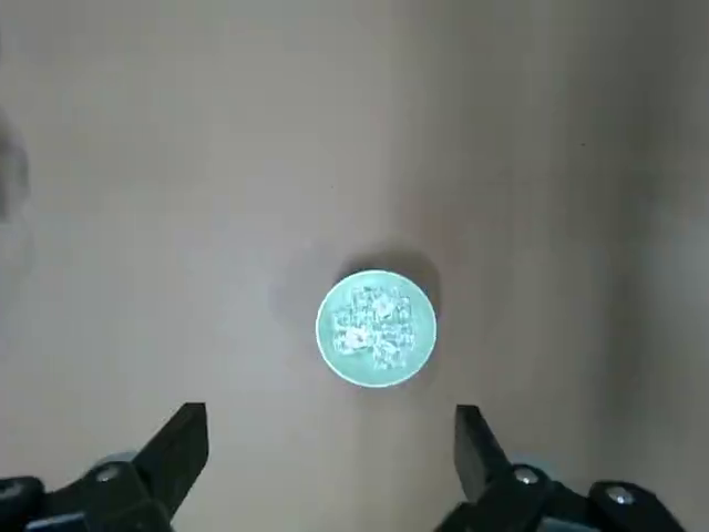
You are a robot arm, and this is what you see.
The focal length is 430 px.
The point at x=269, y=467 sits 0.558 m from the camera.
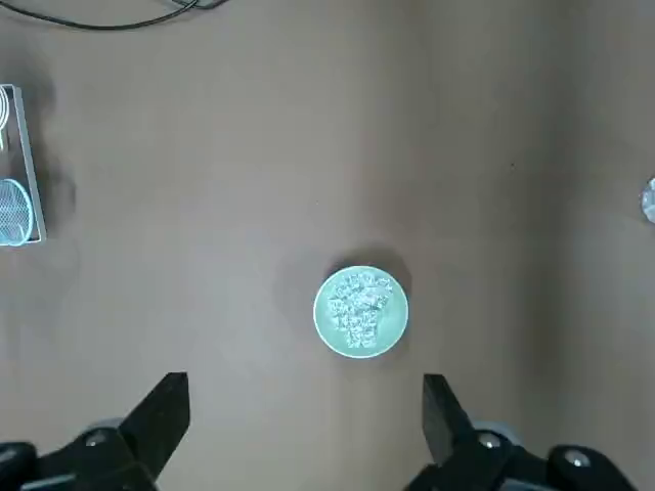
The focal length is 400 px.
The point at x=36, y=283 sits 0.620 m from the camera.
